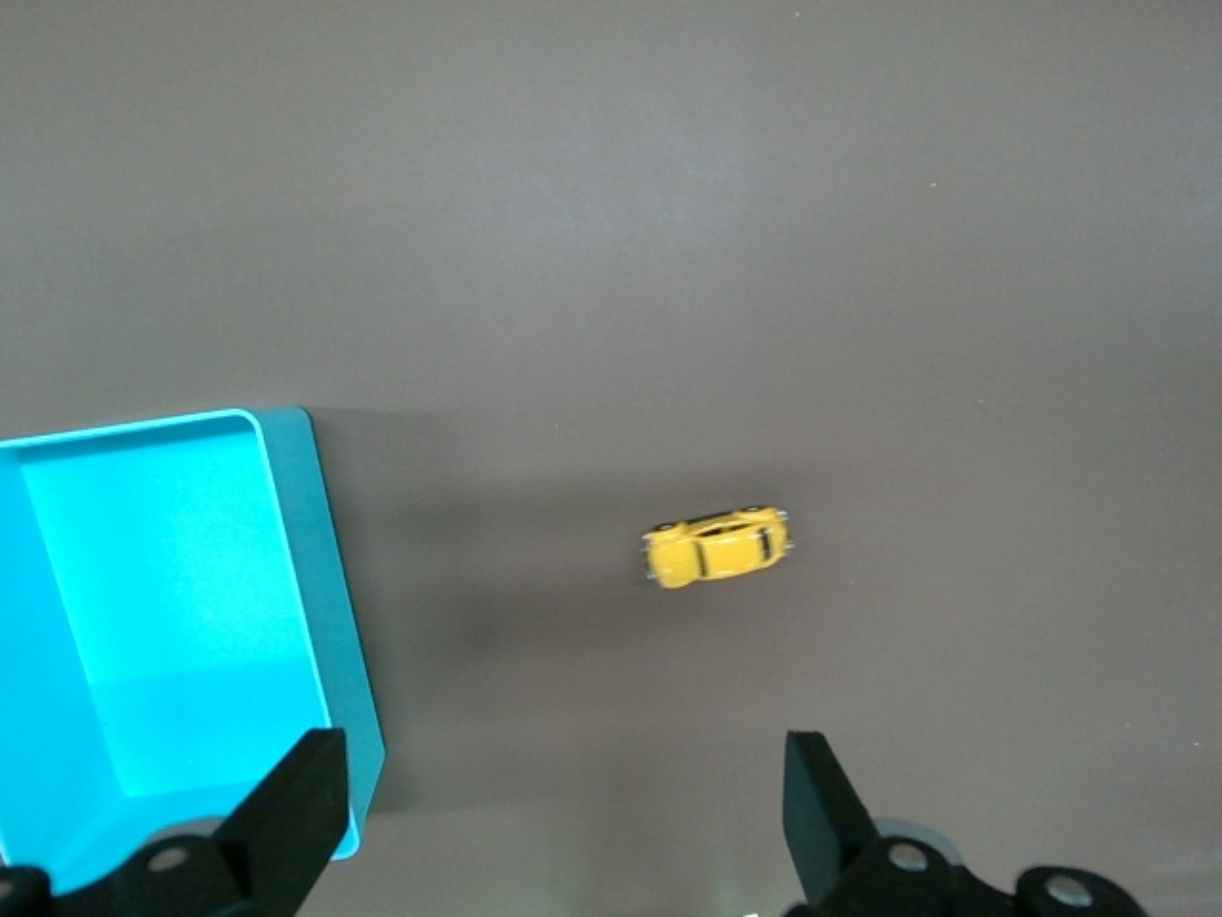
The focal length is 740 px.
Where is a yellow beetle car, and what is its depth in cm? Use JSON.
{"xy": [736, 543], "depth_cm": 51.0}
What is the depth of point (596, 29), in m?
0.505
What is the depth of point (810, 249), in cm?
53.9
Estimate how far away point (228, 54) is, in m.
0.501
